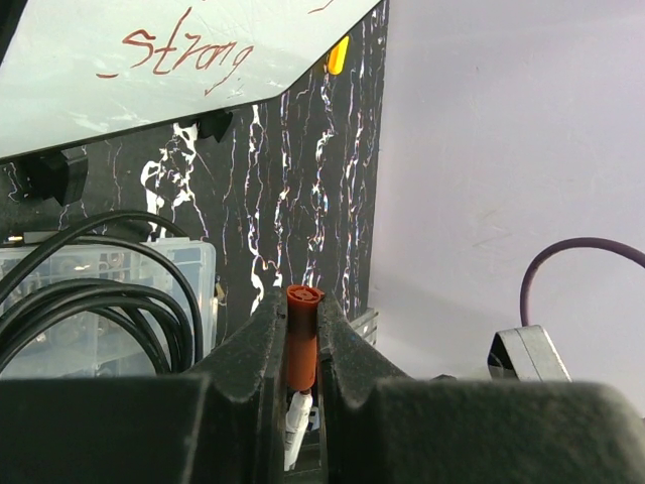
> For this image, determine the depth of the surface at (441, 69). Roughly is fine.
It's roughly 77 cm from the lens.
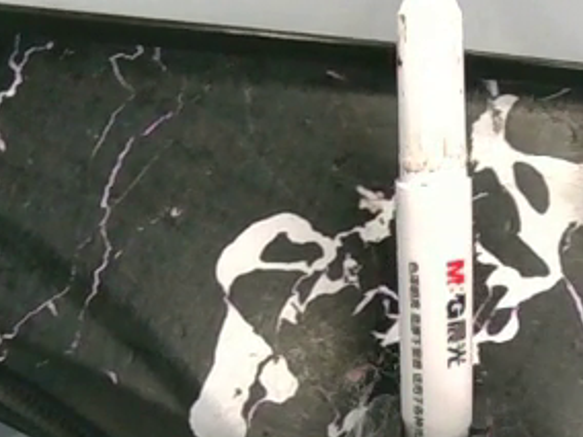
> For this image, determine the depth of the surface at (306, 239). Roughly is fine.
It's roughly 17 cm from the lens.
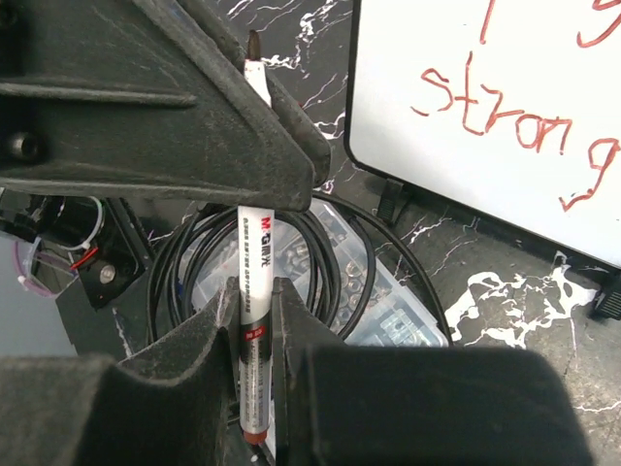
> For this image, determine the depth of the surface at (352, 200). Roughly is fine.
It's roughly 36 cm from the lens.
